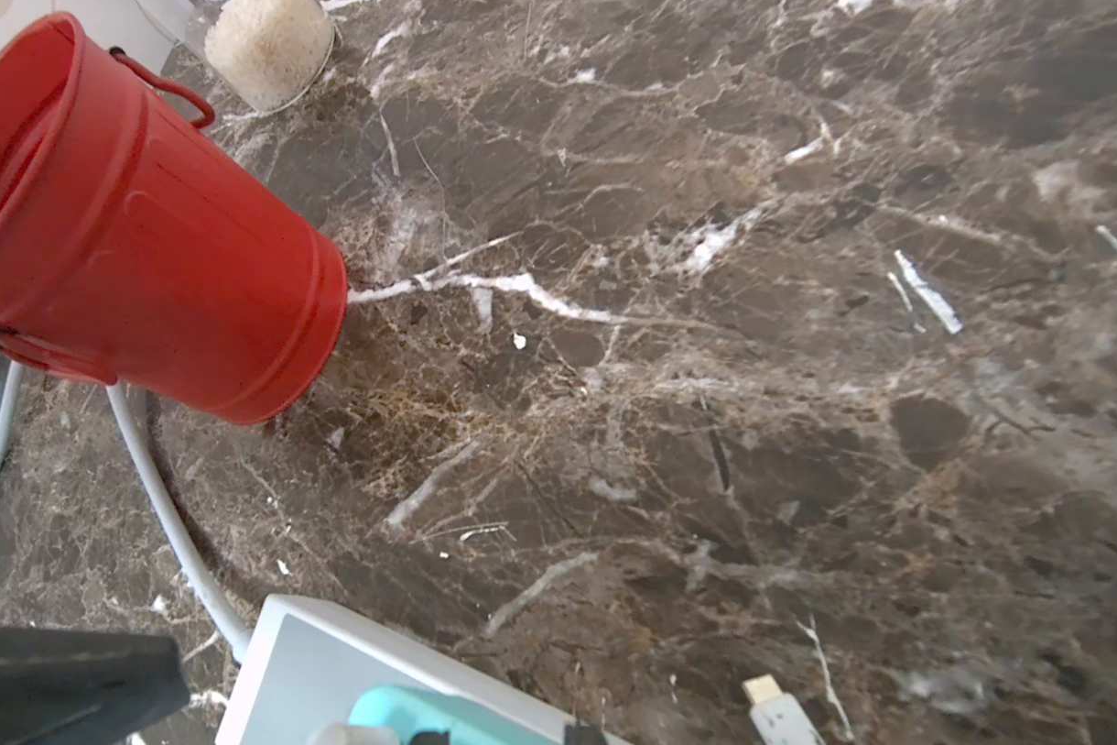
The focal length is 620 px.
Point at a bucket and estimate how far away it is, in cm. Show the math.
Location: (111, 257)
Opposite edges: (53, 373), (202, 136)
Apparent size = √((202 − 53)² + (373 − 136)²) = 280 px
Actual size ≈ 8.9 cm
Distance = focal length × actual size / apparent size = 620 × 8.9 / 280 = 19.7 cm
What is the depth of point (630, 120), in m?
0.224
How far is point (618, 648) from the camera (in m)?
0.169
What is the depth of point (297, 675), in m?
0.176
